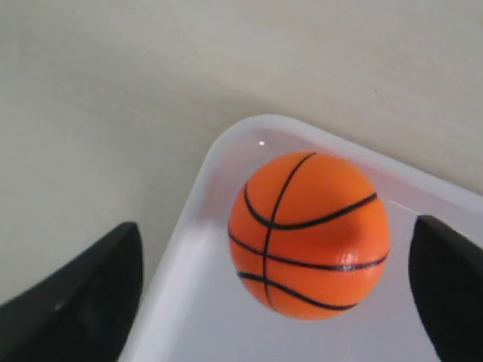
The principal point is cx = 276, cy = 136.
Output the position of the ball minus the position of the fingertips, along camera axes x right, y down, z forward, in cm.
(1.0, -0.3, 1.3)

